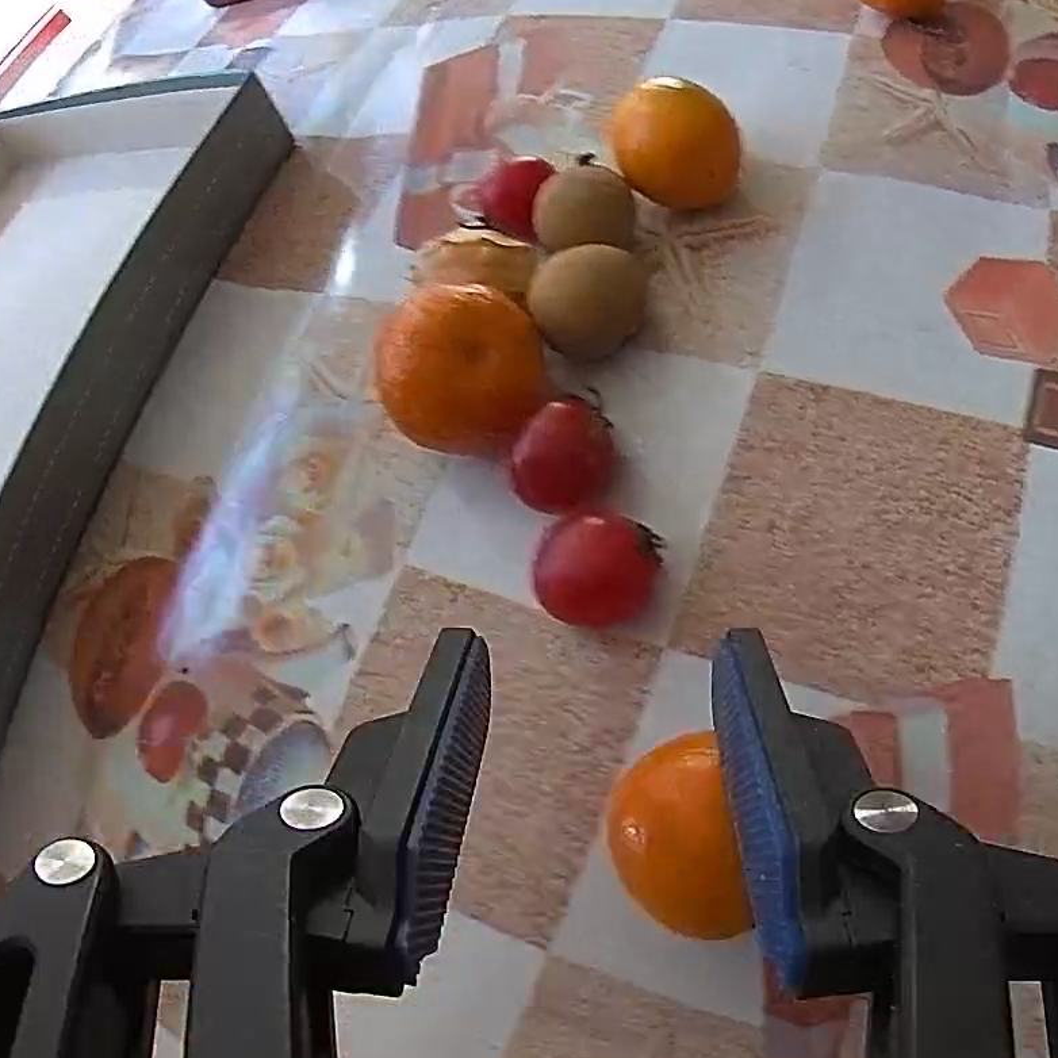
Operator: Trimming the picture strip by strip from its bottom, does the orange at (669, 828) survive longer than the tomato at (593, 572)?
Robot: no
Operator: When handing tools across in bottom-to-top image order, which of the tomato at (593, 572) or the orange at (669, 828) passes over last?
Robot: the tomato
